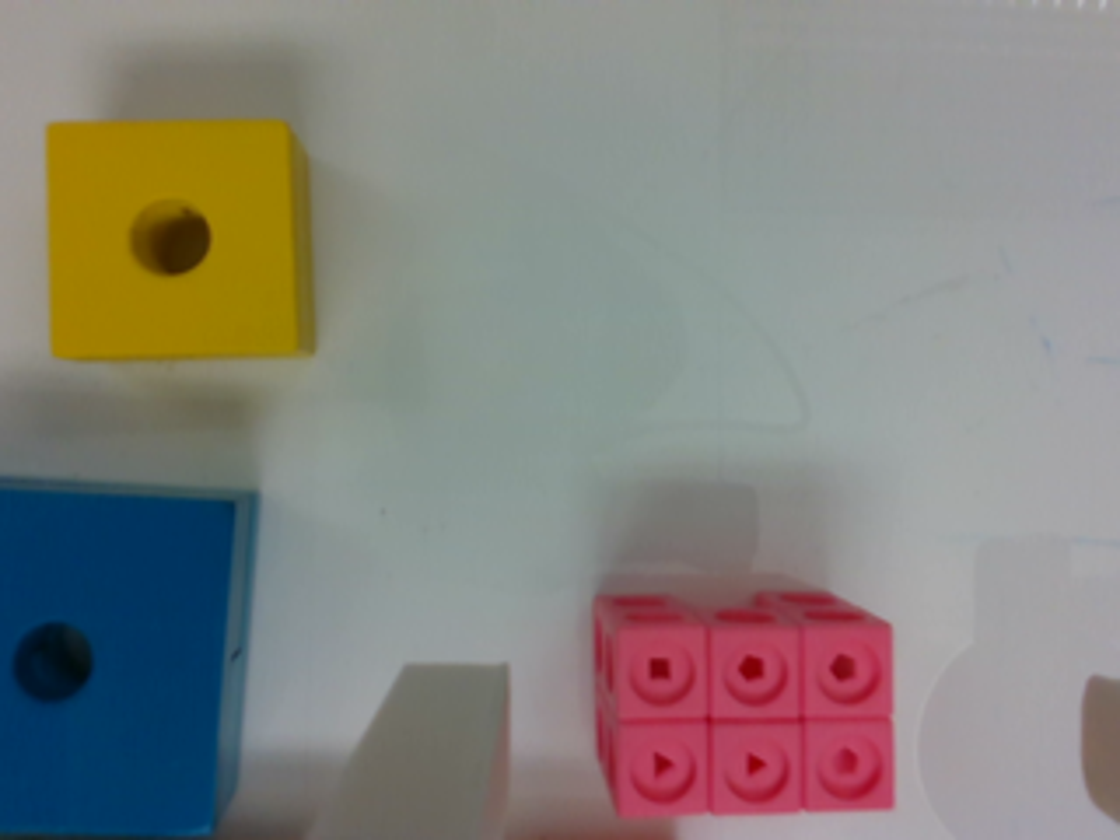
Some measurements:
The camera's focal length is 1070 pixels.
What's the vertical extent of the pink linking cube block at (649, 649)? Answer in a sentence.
Its top is 3.8 centimetres up.

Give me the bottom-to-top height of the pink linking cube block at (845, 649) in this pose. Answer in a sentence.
It stands 3.9 centimetres high.

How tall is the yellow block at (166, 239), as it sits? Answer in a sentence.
Its top is 3.0 centimetres up.

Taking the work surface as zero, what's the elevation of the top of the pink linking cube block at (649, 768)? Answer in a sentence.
Its top is 3.9 centimetres up.

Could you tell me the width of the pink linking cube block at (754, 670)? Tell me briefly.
Just about 1.9 centimetres.

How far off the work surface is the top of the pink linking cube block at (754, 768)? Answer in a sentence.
It reaches 3.9 centimetres.

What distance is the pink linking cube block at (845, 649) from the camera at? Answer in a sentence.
Its depth is about 22.9 centimetres.

